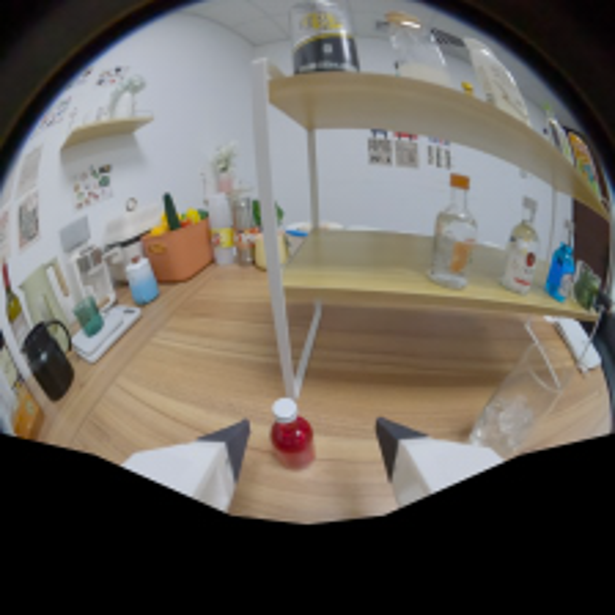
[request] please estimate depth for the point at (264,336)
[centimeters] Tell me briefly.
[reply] Depth: 39 cm.
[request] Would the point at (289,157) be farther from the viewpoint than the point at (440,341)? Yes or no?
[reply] yes
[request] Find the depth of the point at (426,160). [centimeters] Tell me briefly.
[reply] Maybe 145 cm.
